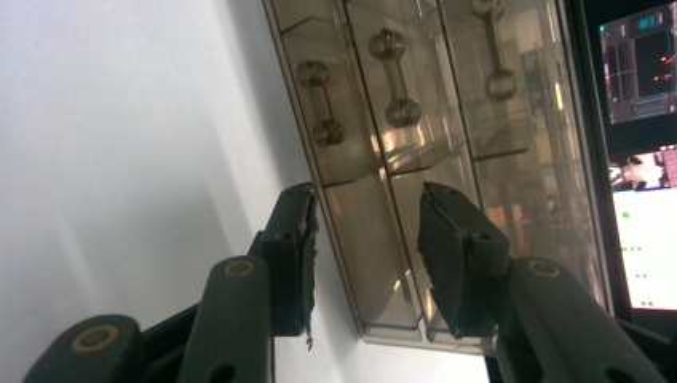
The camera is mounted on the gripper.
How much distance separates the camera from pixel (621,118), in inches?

68.2

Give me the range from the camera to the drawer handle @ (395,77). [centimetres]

13.0

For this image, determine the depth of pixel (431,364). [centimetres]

23.9

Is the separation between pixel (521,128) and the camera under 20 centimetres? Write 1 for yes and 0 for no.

1

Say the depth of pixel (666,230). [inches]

69.7

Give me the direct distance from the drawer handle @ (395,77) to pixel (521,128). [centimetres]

4.8

